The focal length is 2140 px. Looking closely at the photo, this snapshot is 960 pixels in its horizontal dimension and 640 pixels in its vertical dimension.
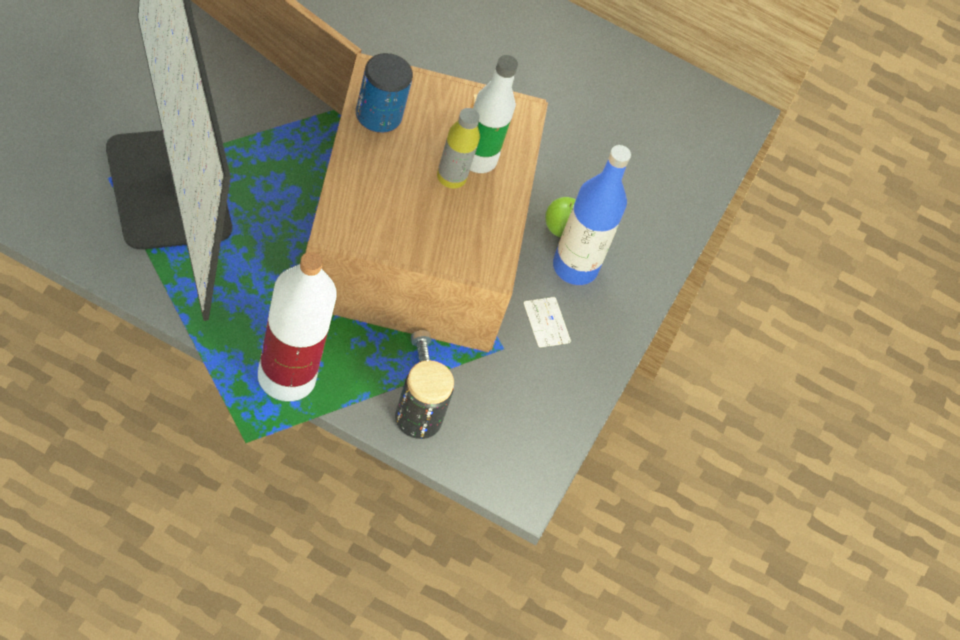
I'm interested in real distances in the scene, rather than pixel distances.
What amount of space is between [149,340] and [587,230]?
4.236ft

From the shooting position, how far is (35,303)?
4.268 meters

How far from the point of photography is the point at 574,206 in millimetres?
3303

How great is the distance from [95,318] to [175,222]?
1.009m

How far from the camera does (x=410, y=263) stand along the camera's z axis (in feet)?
10.426

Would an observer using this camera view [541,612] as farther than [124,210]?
Yes

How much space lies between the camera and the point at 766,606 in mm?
4210

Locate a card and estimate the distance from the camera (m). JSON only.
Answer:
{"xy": [547, 322], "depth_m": 3.365}

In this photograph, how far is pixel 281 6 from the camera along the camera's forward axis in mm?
3422

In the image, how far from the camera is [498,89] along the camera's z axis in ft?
10.326

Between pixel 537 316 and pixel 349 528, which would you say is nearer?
pixel 537 316

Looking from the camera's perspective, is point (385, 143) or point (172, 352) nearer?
point (385, 143)

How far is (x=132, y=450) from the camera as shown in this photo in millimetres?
4132

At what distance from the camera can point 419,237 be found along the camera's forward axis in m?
3.206

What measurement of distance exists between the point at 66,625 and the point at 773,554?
54.94 inches

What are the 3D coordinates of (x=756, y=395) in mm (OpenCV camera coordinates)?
(579, 158, 4477)

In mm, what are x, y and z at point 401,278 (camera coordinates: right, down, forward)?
(-117, -62, 3190)

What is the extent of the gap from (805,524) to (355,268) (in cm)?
150.2
